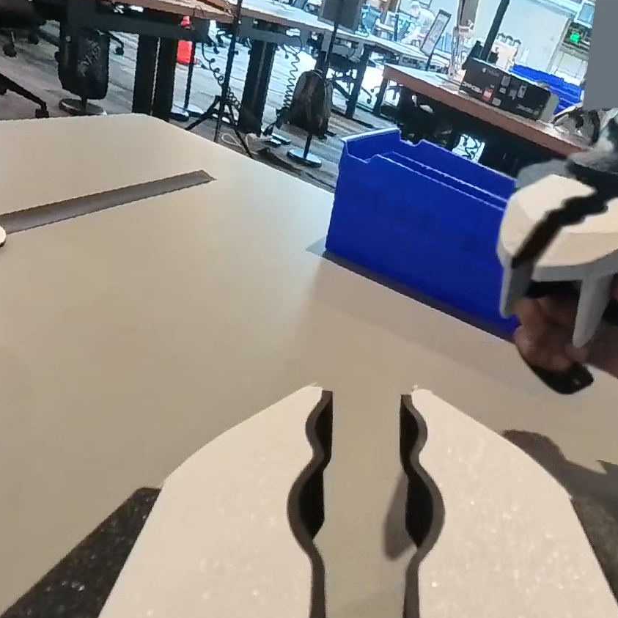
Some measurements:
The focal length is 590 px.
Of the spot at (x=54, y=520) and the spot at (x=42, y=159), which lies nearer to the camera? Answer: The spot at (x=54, y=520).
between the spot at (x=111, y=586) and the spot at (x=242, y=310) which is further from camera Answer: The spot at (x=242, y=310).
From this vantage point, how far off is the spot at (x=172, y=61)? I need it in cm. Answer: 364.5 centimeters.
What's the length of the vector from the spot at (x=335, y=604) to the spot at (x=111, y=586)? I need it in cm. Answer: 18.2 centimeters.
